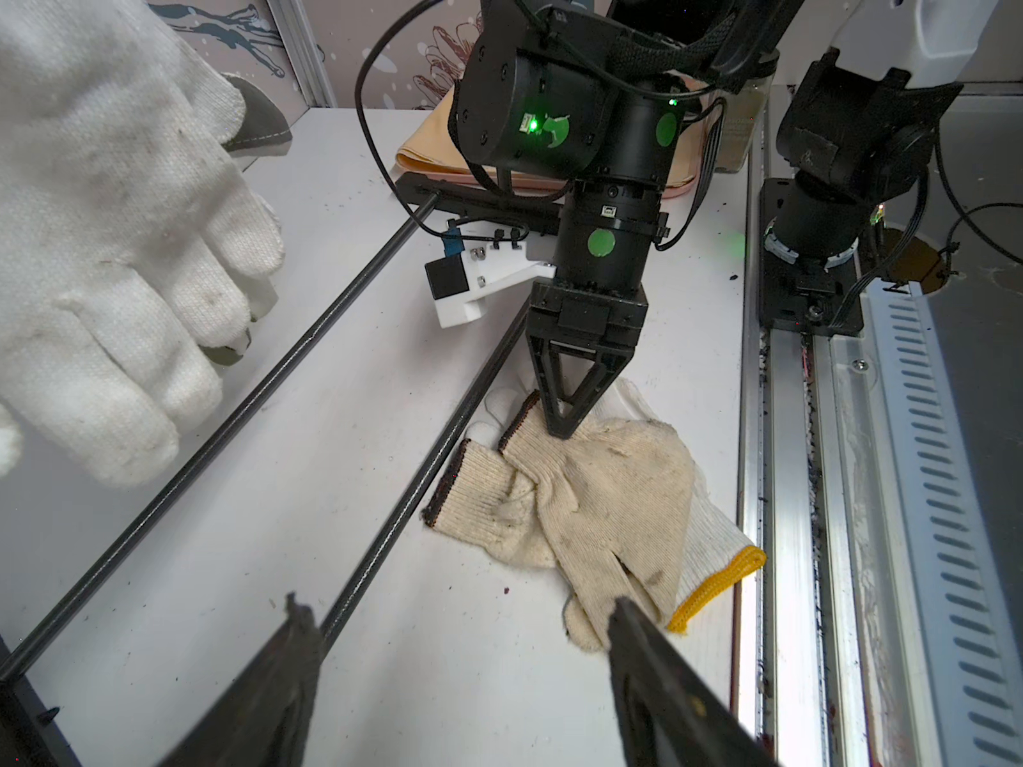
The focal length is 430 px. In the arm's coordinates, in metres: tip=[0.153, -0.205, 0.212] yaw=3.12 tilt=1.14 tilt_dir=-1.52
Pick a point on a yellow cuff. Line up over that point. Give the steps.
Yellow cuff: at (749, 560)
Where the gripper would land: (515, 692)
Offset right in the image ≈ 0.147 m
Offset up in the image ≈ 0.060 m
Image right, in the arm's axes = (cos(yaw), sin(yaw)) = (cos(3.12), sin(3.12)) = (-1.000, 0.022)
Image up, in the arm's axes = (-sin(yaw), cos(yaw)) = (-0.022, -1.000)
Move = offset right · image right + offset up · image up = 0.147 · (-1.000, 0.022) + 0.060 · (-0.022, -1.000) = (-0.148, -0.057) m
Target = tip + move = (0.153, -0.205) + (-0.148, -0.057) = (0.005, -0.262) m
Length of the move = √((-0.148)² + (-0.057)²) = 0.159 m
Lined up already (within 0.02 m)? 0.159 ≥ 0.02, so no
